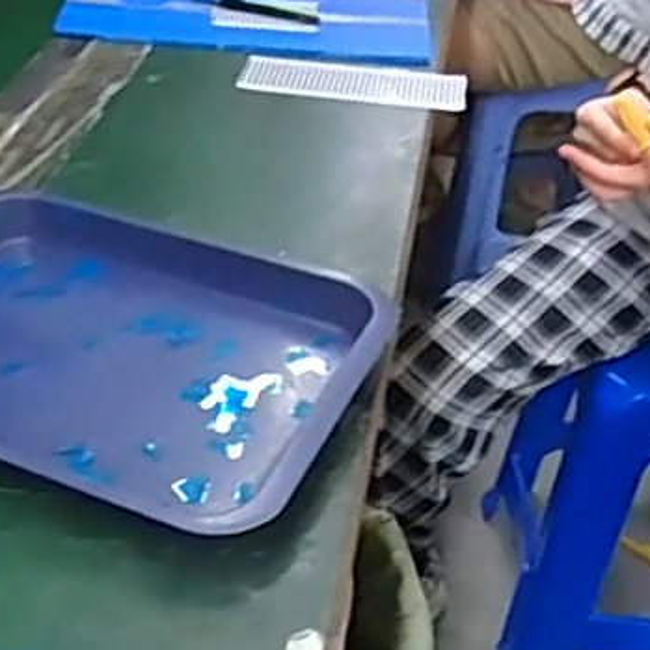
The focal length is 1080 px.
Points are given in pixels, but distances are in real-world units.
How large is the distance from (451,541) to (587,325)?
50.2 centimetres

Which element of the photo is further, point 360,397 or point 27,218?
point 27,218

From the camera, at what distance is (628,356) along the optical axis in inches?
45.16

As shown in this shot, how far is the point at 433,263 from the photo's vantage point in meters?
1.978

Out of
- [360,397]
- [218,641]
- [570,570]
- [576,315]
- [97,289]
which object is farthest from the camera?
[570,570]

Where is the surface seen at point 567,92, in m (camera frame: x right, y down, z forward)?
(0.375, -0.359, 1.705)

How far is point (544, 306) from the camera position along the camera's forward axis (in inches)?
42.04

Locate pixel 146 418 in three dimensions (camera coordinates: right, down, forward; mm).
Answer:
(-93, 49, 556)

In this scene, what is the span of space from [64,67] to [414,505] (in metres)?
0.570

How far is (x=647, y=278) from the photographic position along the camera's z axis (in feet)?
3.605

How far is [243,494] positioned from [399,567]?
365 millimetres

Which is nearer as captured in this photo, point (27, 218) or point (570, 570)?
point (27, 218)

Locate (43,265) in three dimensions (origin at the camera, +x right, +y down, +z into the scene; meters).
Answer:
(-0.176, -0.037, 0.670)

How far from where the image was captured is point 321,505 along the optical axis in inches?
20.27

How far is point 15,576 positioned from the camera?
1.540ft

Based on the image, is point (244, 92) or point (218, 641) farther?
point (244, 92)

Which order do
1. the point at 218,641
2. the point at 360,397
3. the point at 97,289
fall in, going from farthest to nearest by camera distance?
1. the point at 97,289
2. the point at 360,397
3. the point at 218,641

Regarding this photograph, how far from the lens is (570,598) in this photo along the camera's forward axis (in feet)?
4.058

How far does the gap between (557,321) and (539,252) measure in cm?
7.8

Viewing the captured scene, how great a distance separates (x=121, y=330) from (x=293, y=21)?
513 mm

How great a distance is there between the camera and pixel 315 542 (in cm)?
49.4

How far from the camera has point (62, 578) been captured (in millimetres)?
468

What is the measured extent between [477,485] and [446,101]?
783mm
